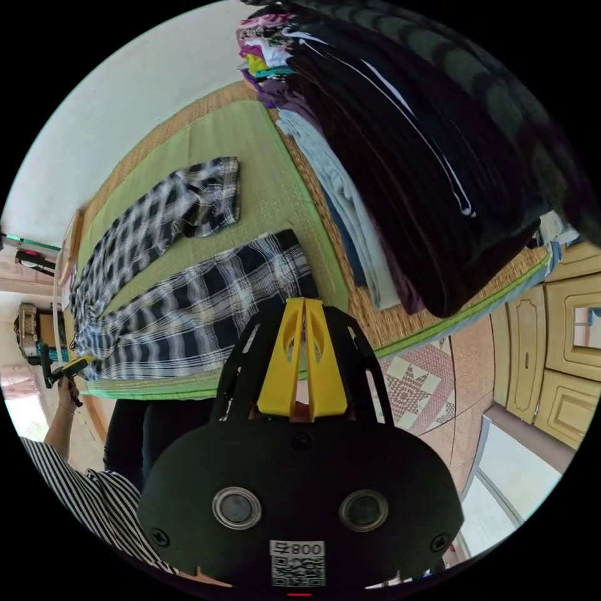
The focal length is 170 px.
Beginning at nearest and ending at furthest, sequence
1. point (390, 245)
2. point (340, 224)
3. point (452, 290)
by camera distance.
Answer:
point (452, 290) < point (390, 245) < point (340, 224)

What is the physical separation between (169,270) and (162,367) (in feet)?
0.528

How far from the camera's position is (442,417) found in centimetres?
62.5

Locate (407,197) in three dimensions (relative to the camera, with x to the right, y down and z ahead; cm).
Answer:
(7.3, -7.6, 9.7)

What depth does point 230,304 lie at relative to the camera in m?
0.212

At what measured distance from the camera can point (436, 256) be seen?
0.097 meters

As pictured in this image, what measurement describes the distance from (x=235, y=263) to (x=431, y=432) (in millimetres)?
1130

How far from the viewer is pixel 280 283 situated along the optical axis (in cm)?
20.0

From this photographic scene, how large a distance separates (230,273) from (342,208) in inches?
6.21

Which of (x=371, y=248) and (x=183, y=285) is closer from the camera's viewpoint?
(x=371, y=248)

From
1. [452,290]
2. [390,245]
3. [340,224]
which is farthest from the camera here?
[340,224]

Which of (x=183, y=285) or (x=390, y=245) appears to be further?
(x=183, y=285)

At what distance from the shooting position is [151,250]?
243 mm

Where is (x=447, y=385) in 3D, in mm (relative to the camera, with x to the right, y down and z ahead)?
(692, 386, 625)

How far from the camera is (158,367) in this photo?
0.737 feet

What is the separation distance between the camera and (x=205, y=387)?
21.4cm

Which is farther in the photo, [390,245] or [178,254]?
[178,254]

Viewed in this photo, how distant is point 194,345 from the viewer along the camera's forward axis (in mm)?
218

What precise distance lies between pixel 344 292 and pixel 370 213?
90 millimetres

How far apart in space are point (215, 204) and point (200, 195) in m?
0.052

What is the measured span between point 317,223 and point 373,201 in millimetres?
89

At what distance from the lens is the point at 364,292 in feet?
0.638

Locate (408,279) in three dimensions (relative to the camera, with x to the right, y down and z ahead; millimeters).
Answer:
(94, -23, 140)
